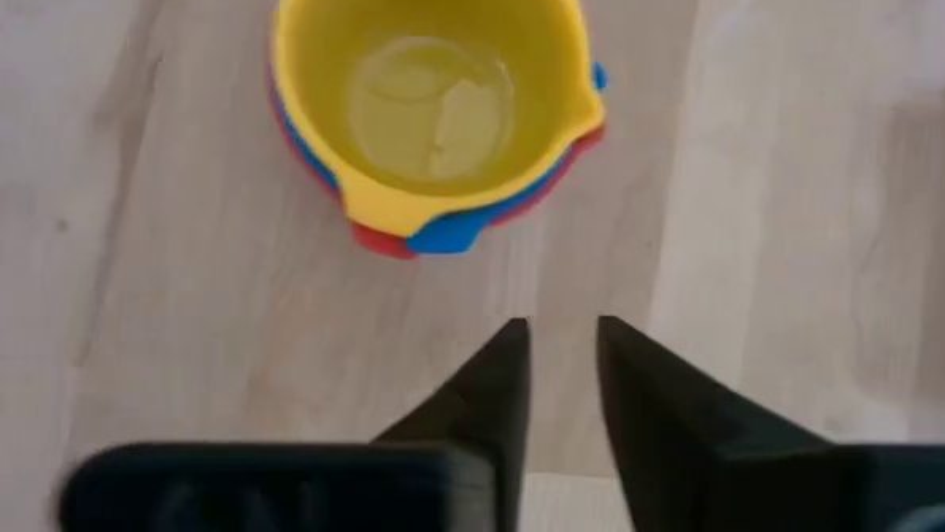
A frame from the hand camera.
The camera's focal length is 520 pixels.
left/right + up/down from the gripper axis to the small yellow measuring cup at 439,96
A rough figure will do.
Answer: Left 0.03 metres, up 0.04 metres.
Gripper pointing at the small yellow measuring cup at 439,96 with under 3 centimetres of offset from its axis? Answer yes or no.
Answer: No.
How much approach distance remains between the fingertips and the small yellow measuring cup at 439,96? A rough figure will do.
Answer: Approx. 0.08 metres.
